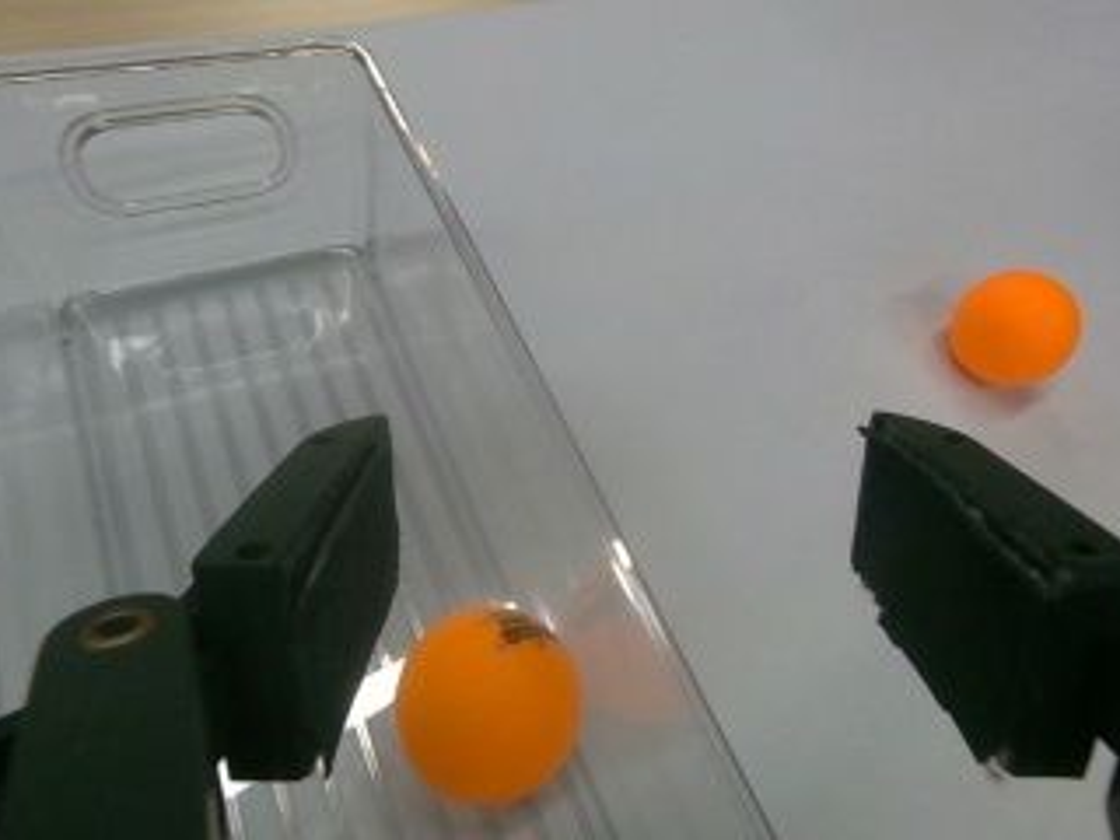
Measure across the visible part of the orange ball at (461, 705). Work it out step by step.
True span ≈ 3.8 cm
Opposite edges: (397, 705), (579, 705)
Span in pixels = 579 − 397 = 182 px
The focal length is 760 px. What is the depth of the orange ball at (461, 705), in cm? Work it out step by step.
Depth = focal length × true span / span in pixels = 760 × 3.8 / 182 = 15.9 cm
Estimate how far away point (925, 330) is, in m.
0.285
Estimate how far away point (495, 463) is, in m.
0.224
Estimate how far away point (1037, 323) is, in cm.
24.9
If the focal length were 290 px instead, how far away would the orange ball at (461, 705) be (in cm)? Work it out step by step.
Depth = focal length × true span / span in pixels = 290 × 3.8 / 182 = 6.1 cm
